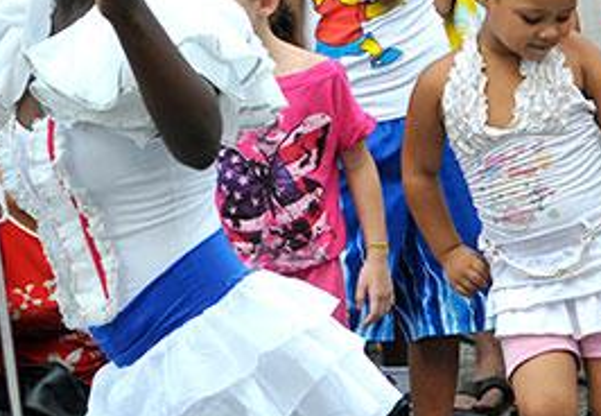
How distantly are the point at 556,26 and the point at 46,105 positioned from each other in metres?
3.11

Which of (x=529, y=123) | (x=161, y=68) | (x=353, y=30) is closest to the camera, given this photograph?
(x=161, y=68)

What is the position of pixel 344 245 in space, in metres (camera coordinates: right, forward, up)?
(0.11, 10.19, -0.10)

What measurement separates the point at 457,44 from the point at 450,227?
2282 mm

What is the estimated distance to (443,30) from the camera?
11.4 meters

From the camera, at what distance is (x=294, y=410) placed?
6770 mm

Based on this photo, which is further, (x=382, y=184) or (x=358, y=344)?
(x=382, y=184)

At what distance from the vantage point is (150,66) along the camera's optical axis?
237 inches

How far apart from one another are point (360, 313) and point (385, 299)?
283mm

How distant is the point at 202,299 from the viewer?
6.77 metres

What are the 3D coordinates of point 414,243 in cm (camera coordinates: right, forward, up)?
(32, 1103, -10)

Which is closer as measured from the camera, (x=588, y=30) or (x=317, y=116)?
(x=317, y=116)

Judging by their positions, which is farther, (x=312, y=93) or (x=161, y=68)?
(x=312, y=93)

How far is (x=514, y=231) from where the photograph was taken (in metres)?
9.58

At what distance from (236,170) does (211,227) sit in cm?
317

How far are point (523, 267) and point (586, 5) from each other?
8.90 feet

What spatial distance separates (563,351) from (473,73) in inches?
30.7

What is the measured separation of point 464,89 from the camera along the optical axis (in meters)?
9.64

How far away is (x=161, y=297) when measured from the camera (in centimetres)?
675

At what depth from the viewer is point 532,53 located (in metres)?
9.51

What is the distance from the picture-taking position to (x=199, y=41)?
6.44 meters

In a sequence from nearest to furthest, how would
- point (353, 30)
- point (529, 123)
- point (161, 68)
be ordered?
1. point (161, 68)
2. point (529, 123)
3. point (353, 30)

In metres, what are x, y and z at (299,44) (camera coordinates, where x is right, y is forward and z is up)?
(0.00, 11.18, 0.46)
